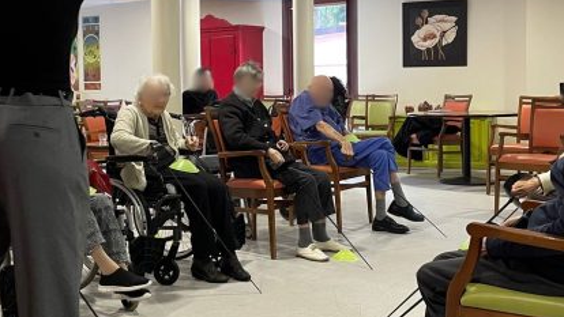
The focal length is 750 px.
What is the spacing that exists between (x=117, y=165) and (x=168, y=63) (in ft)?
12.1

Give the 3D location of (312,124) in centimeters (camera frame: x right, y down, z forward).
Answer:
(21, -24, 523)

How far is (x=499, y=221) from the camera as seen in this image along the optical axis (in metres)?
5.78

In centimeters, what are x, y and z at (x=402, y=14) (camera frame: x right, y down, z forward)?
(177, -212, 1087)

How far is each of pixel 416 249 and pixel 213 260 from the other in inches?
54.8

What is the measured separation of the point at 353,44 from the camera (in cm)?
1151

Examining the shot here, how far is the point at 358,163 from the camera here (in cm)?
533

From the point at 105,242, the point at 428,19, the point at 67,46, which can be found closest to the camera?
the point at 67,46

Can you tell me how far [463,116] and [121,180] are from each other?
4.64m

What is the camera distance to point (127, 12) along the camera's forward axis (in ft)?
41.4

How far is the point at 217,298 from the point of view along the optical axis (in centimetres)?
371

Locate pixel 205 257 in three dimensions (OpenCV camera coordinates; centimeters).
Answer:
(-42, 54, 405)

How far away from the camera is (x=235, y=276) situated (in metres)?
4.04

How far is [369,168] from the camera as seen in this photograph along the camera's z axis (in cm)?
535

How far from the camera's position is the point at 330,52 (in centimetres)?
1194

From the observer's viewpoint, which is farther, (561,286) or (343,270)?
(343,270)

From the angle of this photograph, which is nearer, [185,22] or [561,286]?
[561,286]

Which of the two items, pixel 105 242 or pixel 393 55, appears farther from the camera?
pixel 393 55

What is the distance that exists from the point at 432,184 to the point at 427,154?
148 cm

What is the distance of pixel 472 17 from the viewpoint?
33.8 ft

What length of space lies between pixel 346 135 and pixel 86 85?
8899 mm

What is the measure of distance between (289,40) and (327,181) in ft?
25.7

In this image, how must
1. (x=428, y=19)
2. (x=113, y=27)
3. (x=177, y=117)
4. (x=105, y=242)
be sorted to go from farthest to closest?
(x=113, y=27) > (x=428, y=19) > (x=177, y=117) > (x=105, y=242)
